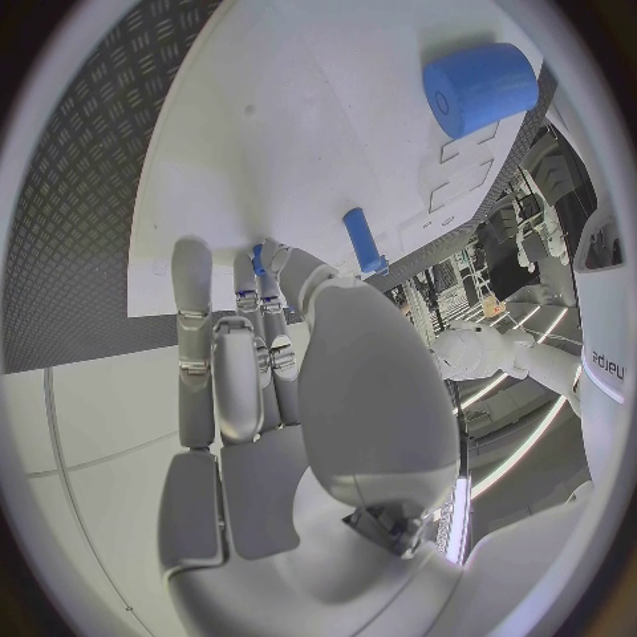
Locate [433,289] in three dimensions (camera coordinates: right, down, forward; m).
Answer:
(0.541, -0.100, 0.689)

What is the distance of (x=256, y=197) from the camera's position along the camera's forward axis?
0.306ft

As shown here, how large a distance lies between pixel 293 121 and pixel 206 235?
0.079 metres

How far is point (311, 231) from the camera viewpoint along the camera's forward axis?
14.5 cm

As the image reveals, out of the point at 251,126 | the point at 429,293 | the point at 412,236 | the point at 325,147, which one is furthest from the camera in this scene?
the point at 429,293

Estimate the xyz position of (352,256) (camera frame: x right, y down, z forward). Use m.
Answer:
(0.052, -0.063, 0.222)

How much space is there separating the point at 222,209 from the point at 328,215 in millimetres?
80

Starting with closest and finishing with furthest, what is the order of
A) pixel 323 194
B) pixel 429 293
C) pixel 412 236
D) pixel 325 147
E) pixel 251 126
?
pixel 251 126, pixel 325 147, pixel 323 194, pixel 412 236, pixel 429 293

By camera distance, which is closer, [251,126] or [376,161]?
[251,126]

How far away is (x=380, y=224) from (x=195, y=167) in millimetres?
169

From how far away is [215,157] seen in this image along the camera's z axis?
0.061m

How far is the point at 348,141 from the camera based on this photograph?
0.251 ft

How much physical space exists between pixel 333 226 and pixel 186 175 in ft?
0.388

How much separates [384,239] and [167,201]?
219 millimetres

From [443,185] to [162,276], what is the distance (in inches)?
9.91

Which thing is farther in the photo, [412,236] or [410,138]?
[412,236]

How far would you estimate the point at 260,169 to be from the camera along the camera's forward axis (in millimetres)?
77

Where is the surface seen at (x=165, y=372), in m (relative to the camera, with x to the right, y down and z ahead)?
(-0.864, 0.256, 0.820)

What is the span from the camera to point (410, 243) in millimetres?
248

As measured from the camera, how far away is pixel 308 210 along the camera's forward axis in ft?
0.394

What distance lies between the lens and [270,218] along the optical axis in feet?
0.373

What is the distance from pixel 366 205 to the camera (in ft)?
0.437

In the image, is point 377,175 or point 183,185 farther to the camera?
point 377,175
